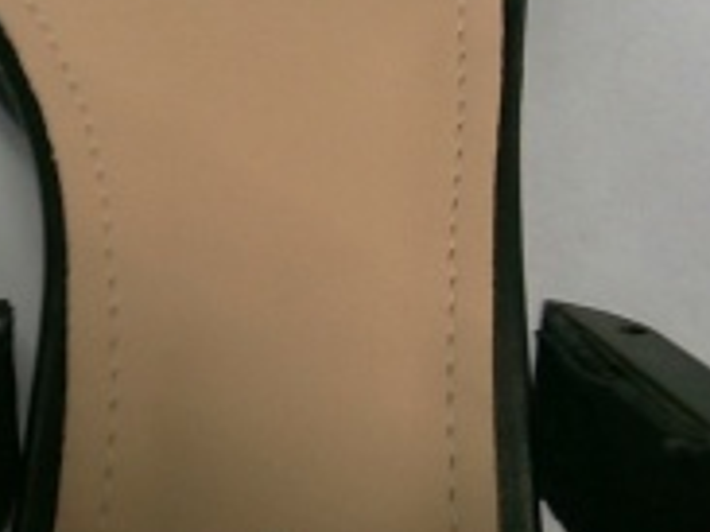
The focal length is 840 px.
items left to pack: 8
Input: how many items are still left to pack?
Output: 8 items
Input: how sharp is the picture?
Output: a bit soft and blurry
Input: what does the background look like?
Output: a plain, pale grey surface
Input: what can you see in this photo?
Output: a tan piece with stitched lines and dark edges, black gripper-like parts at the sides, and a pale grey background.
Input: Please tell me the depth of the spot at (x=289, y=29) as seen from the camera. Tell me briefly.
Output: Roughly 9.6 cm.
